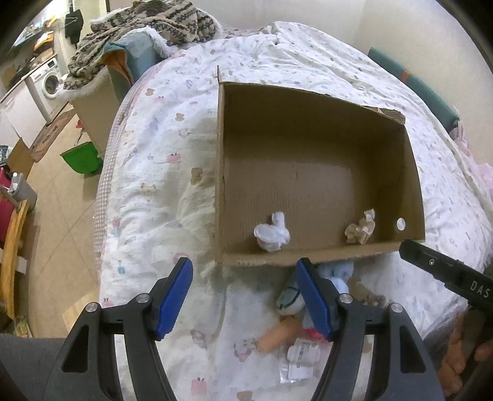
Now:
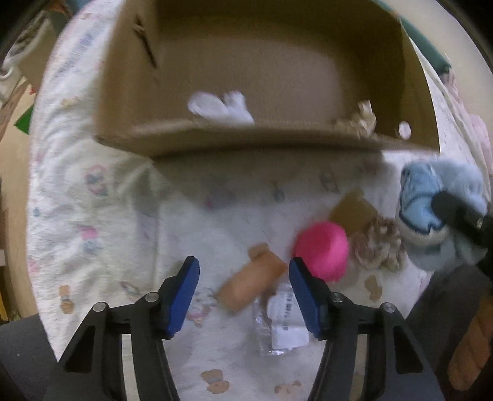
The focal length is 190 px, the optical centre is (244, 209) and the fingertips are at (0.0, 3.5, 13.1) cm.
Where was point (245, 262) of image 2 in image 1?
[276, 323]
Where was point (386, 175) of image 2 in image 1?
[383, 261]
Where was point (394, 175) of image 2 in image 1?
[390, 260]
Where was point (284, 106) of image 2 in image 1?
[310, 220]
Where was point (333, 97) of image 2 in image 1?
[347, 205]
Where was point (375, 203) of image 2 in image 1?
[370, 285]
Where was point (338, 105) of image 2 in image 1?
[350, 211]
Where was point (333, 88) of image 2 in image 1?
[348, 196]
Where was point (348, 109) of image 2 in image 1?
[357, 211]
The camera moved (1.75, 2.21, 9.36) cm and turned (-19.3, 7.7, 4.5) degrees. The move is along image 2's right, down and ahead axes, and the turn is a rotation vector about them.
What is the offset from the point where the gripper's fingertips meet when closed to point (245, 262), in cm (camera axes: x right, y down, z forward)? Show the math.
Same point in image 1: (276, 323)
Lens distortion: too large to triangulate
Estimated depth ≈ 14.0 cm
Right of the camera = (x - centre x) × depth / focal length = (245 - 244) × 14.0 / 190 = 0.1 cm
Down from the camera = (y - centre y) × depth / focal length = (262 - 209) × 14.0 / 190 = 3.9 cm
Offset = (right, down, depth) - fingertips = (0.1, 3.9, 14.0) - (0.0, 3.5, 13.1) = (0.1, 0.4, 0.9) cm
Between the fingers? maybe
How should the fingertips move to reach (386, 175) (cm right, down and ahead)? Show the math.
Same point in image 1: (383, 261)
Lens distortion: too large to triangulate
Estimated depth ≈ 18.1 cm
Right of the camera ≈ 17.3 cm
Down from the camera ≈ -4.2 cm
Offset = (right, down, depth) - fingertips = (17.3, -4.2, 18.1) - (0.0, 3.5, 13.1) = (17.3, -7.7, 5.0) cm
Between the fingers? no
